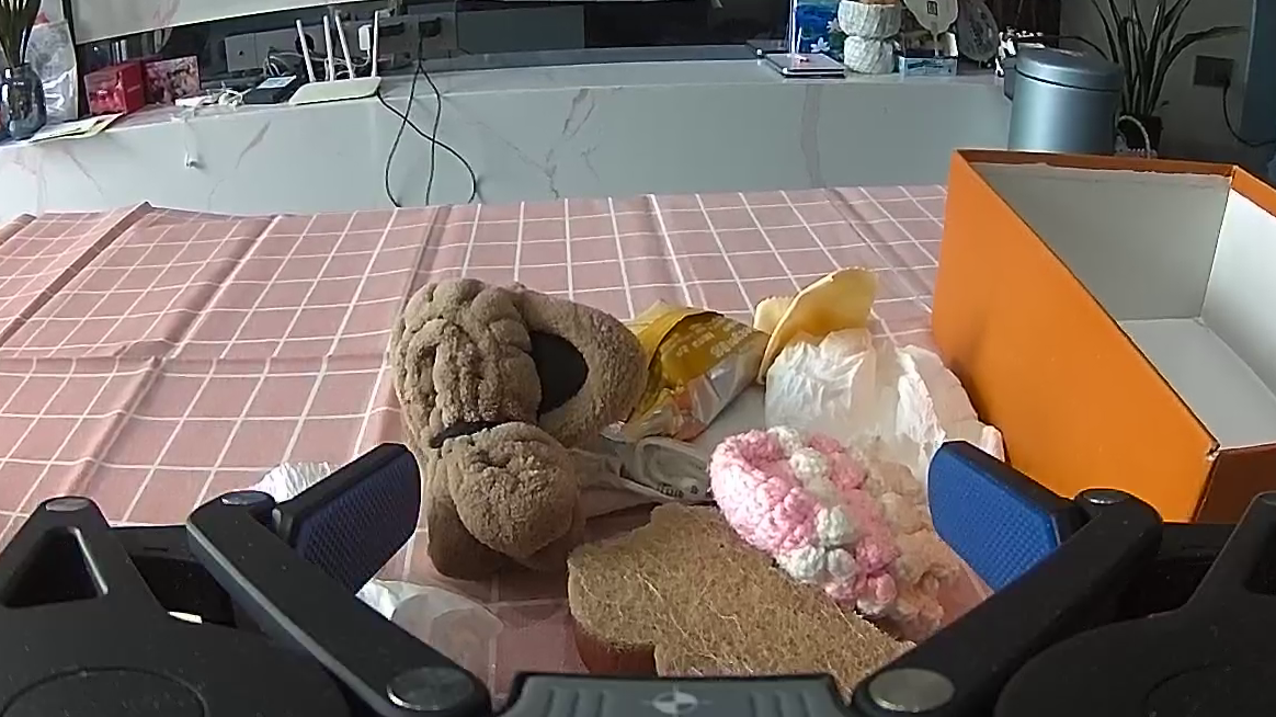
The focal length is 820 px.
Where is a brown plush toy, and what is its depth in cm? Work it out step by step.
Location: (514, 377)
Endpoints: (509, 288), (544, 568)
Apparent span = √((544 - 509)² + (568 - 288)²) = 282 px
Physical span ≈ 11.3 cm
Distance from the camera = focal length · physical span / apparent span = 820 · 11.3 / 282 = 32.9 cm
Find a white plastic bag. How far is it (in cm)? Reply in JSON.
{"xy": [891, 402], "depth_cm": 37.7}
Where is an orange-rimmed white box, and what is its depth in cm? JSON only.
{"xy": [1184, 348], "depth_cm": 44.9}
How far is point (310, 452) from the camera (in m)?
0.378
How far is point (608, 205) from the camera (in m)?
0.697
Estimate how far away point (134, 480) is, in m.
0.341
